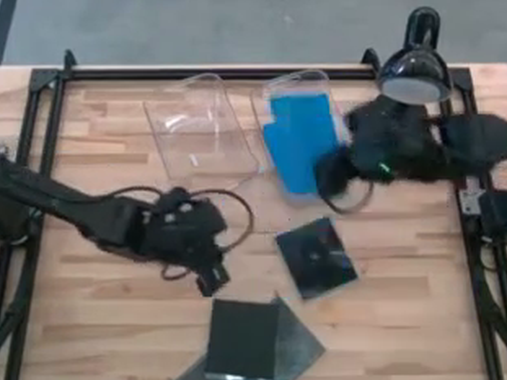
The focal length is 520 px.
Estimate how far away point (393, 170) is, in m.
0.648
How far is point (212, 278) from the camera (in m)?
0.805
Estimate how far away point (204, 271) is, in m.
0.817
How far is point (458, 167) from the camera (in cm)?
62.5
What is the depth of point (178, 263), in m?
0.714
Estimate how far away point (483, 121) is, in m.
0.640
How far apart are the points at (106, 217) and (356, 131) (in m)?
0.360
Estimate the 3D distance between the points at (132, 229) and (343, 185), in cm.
30.2
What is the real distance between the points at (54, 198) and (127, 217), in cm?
10.0
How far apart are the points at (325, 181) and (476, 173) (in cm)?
19.4
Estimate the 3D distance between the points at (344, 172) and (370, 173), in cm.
3.9
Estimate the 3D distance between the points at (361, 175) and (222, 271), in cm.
25.9
